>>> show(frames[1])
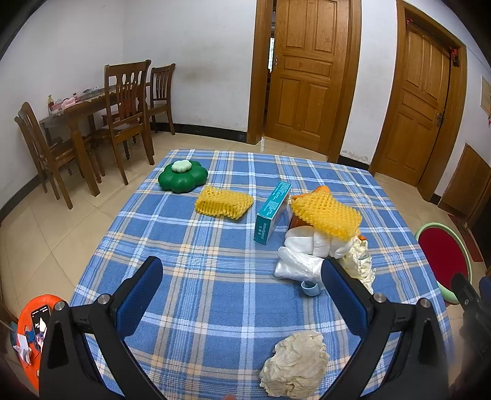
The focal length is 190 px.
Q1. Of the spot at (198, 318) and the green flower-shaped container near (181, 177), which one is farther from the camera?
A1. the green flower-shaped container near (181, 177)

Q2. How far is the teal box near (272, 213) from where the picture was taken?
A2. approx. 0.230 metres

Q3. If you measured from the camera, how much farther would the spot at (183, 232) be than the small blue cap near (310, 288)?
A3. approx. 0.086 metres

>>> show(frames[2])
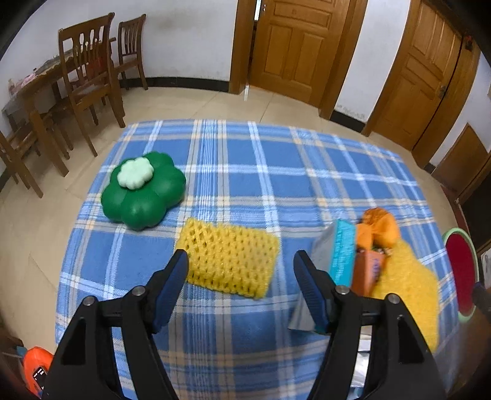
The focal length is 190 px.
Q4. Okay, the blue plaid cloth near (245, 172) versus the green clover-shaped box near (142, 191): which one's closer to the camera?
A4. the green clover-shaped box

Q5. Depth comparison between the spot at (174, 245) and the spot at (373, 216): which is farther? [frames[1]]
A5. the spot at (373, 216)

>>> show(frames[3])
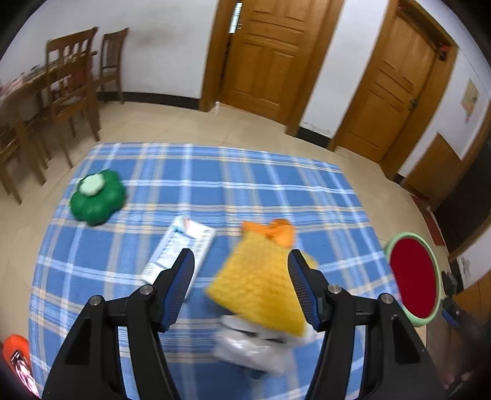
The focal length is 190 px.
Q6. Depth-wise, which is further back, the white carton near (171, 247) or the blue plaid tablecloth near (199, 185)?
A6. the blue plaid tablecloth

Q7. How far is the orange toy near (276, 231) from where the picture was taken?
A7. approx. 0.222 metres

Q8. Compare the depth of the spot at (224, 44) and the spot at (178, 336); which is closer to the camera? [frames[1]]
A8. the spot at (178, 336)

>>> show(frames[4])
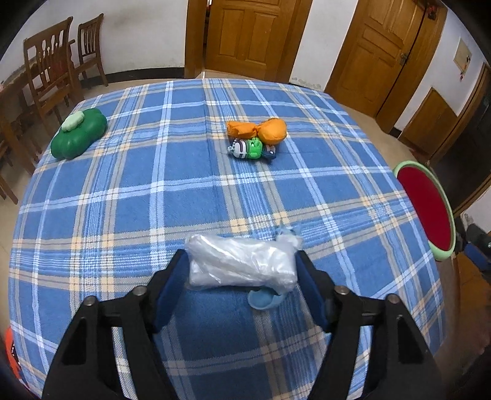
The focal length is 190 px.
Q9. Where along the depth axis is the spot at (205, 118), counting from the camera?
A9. approx. 0.227 metres

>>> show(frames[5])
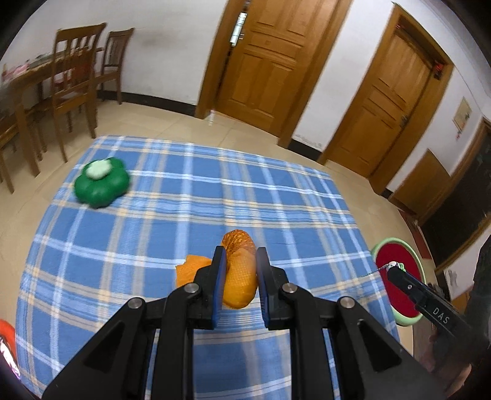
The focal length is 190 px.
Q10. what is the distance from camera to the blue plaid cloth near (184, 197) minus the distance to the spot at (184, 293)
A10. approx. 0.201 metres

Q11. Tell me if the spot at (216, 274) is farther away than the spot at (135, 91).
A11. no

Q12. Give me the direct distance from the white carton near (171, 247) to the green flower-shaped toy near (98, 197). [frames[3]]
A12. approx. 0.128 metres

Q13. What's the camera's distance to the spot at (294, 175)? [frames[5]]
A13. approx. 0.403 metres

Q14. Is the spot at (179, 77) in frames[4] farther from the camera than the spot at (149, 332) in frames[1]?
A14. yes

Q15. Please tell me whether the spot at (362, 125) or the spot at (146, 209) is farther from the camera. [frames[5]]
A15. the spot at (362, 125)

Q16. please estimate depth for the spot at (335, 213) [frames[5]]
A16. approx. 0.355 metres

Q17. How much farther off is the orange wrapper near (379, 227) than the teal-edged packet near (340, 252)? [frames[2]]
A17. approx. 0.031 metres

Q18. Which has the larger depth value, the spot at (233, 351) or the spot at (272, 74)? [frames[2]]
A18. the spot at (272, 74)

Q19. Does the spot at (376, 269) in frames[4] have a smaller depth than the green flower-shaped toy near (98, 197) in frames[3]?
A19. yes

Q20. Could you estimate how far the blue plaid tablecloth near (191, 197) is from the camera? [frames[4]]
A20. approx. 0.162 metres

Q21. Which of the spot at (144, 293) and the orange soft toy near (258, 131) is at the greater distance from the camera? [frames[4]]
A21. the orange soft toy near (258, 131)

